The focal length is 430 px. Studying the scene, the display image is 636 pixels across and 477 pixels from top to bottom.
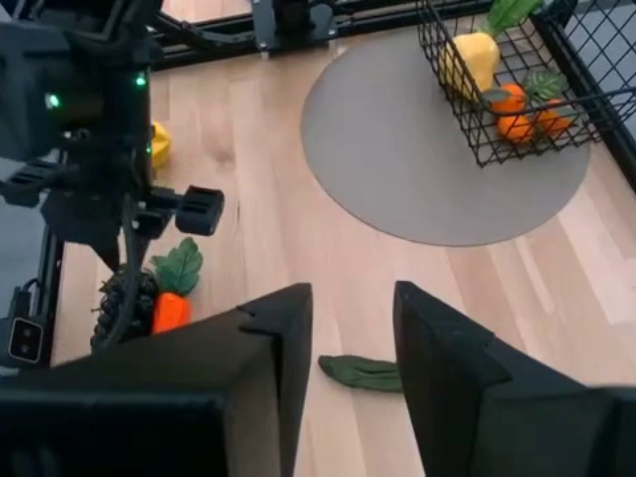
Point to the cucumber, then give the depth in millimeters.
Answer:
[362, 375], 429 millimeters

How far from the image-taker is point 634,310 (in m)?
0.467

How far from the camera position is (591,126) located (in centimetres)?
58.0

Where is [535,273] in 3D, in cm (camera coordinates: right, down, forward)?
(24.7, 4.0, 49.1)

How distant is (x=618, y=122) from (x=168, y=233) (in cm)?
59.0

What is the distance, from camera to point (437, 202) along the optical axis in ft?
1.765

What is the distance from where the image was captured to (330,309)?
0.483 m

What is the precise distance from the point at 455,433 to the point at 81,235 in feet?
1.124

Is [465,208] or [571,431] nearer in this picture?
[571,431]

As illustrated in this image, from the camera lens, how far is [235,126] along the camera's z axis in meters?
0.612

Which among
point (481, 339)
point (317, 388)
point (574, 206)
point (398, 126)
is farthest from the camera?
point (398, 126)

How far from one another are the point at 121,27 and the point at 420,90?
1.487 feet

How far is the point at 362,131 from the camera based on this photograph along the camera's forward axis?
59.6 centimetres

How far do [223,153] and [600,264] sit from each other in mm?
489

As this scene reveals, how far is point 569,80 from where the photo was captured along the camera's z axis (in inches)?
24.13

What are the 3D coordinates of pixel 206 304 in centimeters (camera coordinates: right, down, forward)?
(-13.2, 7.6, 49.1)

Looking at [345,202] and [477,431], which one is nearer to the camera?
[477,431]

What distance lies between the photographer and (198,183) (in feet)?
1.865
